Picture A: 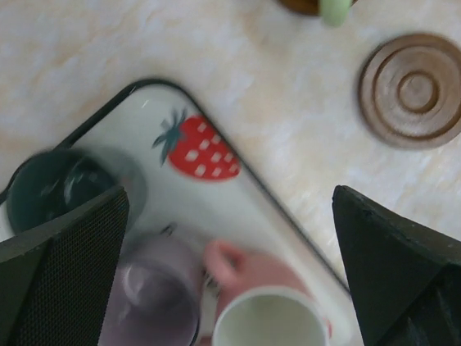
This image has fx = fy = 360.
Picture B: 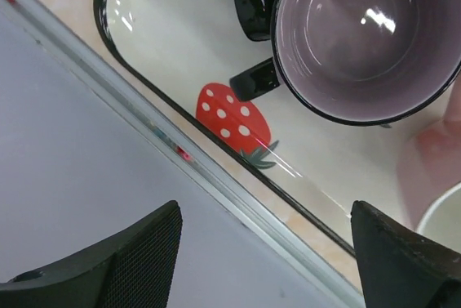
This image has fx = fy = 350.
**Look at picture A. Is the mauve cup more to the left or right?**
Left

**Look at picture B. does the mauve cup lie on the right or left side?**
Right

